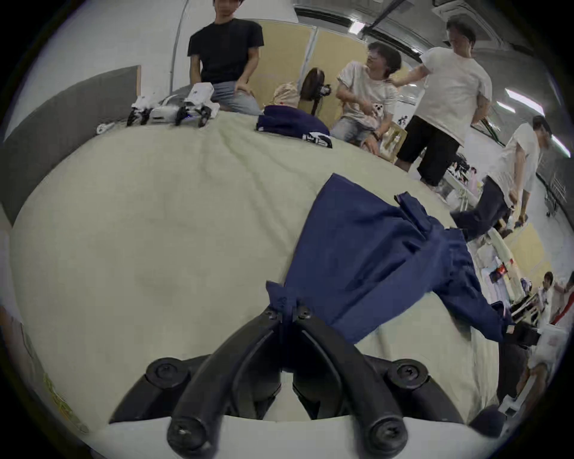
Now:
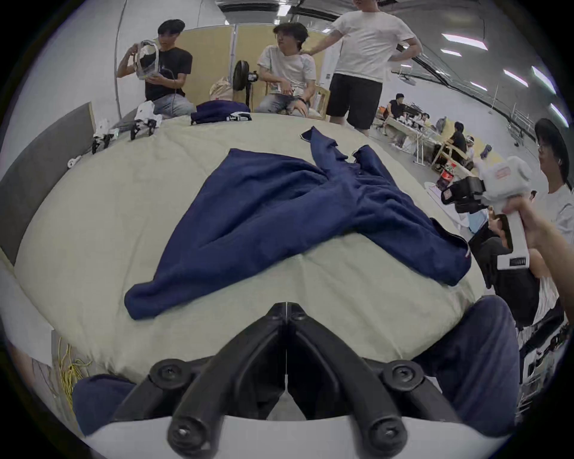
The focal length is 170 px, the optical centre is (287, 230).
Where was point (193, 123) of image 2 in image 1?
[259, 128]
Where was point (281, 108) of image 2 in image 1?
[352, 137]
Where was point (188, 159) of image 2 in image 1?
[261, 202]
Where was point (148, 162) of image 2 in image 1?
[192, 178]
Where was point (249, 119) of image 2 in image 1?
[329, 146]
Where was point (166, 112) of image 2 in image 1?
[225, 103]
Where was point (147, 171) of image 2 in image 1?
[189, 202]
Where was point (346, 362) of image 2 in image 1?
on the gripper
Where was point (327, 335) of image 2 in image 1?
on the gripper
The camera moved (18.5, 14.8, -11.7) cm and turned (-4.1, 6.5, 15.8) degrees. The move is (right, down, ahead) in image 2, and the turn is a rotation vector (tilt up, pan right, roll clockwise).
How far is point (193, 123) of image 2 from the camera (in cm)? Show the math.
Same point in image 1: (259, 128)
Lens distortion: too large to triangulate
Estimated depth ≈ 64.6 cm
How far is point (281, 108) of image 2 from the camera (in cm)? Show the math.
Same point in image 1: (352, 137)
Lens distortion: too large to triangulate
Estimated depth ≈ 110.7 cm
